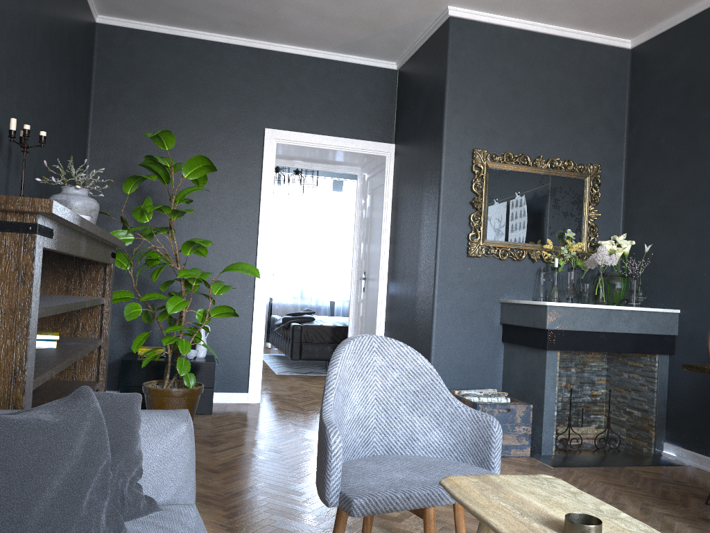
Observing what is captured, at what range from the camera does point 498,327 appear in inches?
174

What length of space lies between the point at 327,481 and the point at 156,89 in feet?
13.5

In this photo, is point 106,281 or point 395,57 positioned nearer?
point 106,281

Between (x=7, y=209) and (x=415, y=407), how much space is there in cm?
142

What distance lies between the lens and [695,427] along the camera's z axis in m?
3.90

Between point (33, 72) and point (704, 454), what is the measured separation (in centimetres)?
445

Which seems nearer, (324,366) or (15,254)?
(15,254)

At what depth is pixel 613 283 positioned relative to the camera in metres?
4.33

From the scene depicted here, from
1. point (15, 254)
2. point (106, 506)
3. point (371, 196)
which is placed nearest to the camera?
point (106, 506)

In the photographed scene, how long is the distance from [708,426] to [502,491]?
3.13 meters

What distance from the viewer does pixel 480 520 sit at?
1182mm

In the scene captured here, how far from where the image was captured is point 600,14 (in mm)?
4297

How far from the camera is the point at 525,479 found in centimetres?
143

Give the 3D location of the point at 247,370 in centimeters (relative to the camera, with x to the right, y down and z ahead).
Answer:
(-89, 78, 509)

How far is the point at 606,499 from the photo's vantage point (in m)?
3.08

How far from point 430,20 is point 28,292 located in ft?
12.2

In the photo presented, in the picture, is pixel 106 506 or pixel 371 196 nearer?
pixel 106 506

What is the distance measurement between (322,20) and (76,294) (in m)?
2.71

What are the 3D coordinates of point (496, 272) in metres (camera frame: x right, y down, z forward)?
(1.02, -0.03, 4.42)

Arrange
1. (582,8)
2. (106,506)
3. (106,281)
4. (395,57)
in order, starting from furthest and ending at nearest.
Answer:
1. (395,57)
2. (582,8)
3. (106,281)
4. (106,506)

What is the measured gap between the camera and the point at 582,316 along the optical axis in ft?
12.8

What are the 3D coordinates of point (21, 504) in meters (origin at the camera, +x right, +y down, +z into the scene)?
(-0.55, 0.37, 1.01)

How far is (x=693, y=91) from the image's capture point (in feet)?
13.4
